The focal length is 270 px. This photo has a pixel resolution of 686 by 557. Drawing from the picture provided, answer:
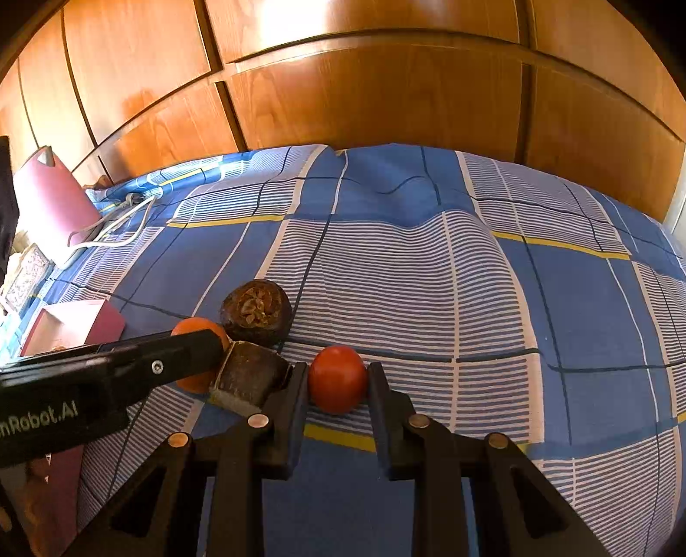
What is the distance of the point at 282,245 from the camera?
20.0 centimetres

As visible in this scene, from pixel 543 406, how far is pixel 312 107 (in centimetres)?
35.8

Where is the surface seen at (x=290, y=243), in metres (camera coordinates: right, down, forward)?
(-0.040, -0.027, 0.200)

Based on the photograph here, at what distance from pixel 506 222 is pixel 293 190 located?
187 mm

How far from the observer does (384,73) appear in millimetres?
238

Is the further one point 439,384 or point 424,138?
point 424,138

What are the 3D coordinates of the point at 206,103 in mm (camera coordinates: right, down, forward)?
(-192, -258, 288)

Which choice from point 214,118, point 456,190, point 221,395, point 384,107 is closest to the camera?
point 221,395

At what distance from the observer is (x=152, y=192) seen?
0.393 meters

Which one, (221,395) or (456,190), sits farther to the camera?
(456,190)

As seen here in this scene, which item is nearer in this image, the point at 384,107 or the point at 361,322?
the point at 361,322

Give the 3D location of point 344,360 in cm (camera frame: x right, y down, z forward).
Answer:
(0.1, 3.4, 10.8)

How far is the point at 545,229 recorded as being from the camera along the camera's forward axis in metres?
0.173

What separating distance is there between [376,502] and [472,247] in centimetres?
15.0

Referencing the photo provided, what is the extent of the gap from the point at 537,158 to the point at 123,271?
0.512 metres

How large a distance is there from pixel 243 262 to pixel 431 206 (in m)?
0.148

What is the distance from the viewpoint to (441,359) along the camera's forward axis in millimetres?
122

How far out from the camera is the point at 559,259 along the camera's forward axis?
0.503 feet

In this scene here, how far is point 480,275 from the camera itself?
141 mm

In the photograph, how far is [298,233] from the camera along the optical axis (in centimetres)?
20.6

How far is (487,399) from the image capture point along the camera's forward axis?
99mm

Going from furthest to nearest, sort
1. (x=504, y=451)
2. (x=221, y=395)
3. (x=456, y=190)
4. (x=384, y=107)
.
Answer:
(x=384, y=107) → (x=456, y=190) → (x=221, y=395) → (x=504, y=451)

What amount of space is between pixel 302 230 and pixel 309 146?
146mm
